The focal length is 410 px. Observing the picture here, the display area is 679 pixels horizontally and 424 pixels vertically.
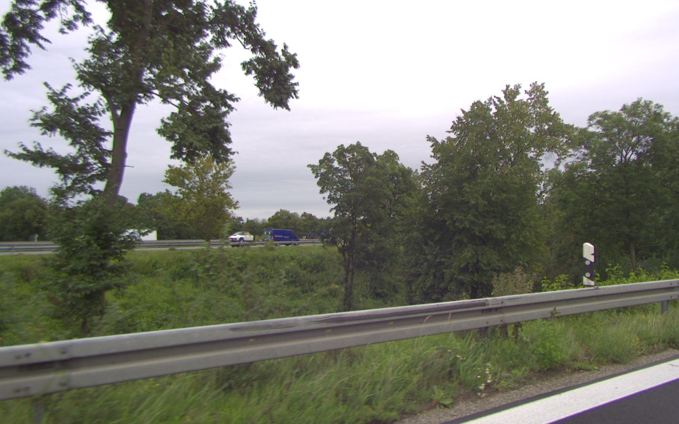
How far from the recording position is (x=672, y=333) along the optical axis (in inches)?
201

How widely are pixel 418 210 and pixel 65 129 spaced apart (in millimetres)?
15874

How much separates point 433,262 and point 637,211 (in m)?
19.8

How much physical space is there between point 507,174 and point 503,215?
7.31 feet

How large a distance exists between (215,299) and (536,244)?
24.1 meters

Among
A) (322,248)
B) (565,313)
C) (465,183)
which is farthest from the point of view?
(322,248)

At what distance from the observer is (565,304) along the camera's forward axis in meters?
5.16

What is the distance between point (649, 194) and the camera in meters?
29.6

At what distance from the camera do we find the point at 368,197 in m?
33.3

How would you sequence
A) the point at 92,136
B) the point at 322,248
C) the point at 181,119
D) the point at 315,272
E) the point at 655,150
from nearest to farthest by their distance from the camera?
the point at 181,119
the point at 92,136
the point at 655,150
the point at 315,272
the point at 322,248

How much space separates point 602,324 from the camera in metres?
4.57

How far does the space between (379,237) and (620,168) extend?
64.0 feet

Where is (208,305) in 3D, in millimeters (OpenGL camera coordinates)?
(-10085, -6985, -32417)

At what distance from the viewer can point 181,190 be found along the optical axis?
1471 inches

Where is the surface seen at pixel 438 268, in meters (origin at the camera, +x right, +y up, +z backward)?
(5.00, -2.72, -20.41)

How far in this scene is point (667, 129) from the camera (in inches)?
1305

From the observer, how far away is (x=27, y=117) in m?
8.46

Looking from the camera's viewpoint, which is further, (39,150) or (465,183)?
(465,183)

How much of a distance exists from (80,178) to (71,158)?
1.46ft

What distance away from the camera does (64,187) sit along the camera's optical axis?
8.77 m

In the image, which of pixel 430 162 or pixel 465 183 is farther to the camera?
pixel 430 162

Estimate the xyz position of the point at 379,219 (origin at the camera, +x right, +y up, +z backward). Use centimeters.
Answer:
(363, -68, -3648)

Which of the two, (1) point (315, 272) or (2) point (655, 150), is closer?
(2) point (655, 150)
